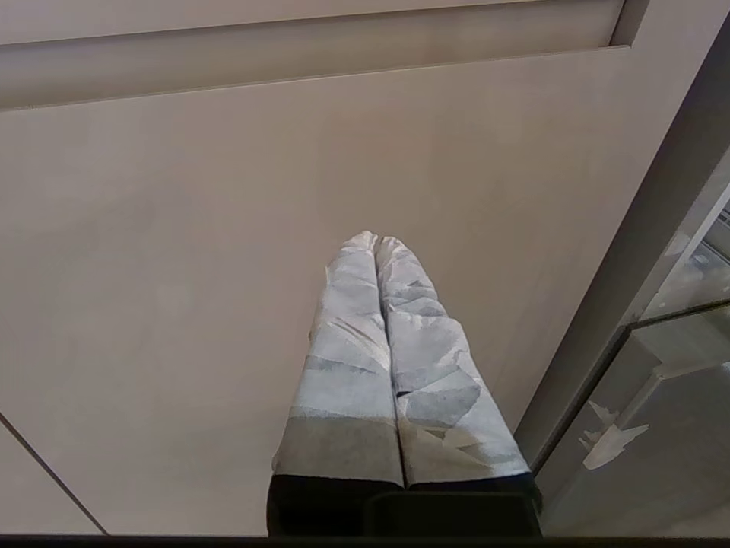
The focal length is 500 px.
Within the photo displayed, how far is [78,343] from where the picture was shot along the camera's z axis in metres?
0.285

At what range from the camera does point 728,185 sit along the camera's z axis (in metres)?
0.350

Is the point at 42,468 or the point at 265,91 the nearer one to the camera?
the point at 265,91

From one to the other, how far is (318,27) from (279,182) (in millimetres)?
76

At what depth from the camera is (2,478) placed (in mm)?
356

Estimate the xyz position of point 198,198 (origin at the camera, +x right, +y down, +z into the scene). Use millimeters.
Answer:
(-85, -38, 245)

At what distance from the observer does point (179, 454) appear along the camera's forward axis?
404mm

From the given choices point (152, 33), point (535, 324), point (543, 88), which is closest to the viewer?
point (152, 33)

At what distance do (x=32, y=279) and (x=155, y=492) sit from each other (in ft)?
0.912

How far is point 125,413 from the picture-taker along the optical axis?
1.131 feet

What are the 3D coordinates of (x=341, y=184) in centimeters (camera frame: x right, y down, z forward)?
(-1.3, -4.8, 26.7)

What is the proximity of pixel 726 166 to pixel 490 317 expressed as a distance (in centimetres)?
18.3

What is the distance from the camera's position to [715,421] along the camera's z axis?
1.746 ft

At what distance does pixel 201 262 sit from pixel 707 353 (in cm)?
40.1

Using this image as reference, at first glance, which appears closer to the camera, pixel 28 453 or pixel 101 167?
pixel 101 167

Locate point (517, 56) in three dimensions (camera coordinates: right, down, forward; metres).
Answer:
(0.075, -0.108, 0.251)

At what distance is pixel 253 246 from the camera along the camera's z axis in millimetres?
277

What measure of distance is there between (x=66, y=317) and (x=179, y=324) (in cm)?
6.3

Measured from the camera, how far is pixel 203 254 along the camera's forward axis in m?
0.270

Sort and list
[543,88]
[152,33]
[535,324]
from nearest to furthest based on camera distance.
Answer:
1. [152,33]
2. [543,88]
3. [535,324]

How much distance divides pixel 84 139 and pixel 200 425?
0.251 m

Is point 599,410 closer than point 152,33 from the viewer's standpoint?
No

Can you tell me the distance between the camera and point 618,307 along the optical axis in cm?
43.0
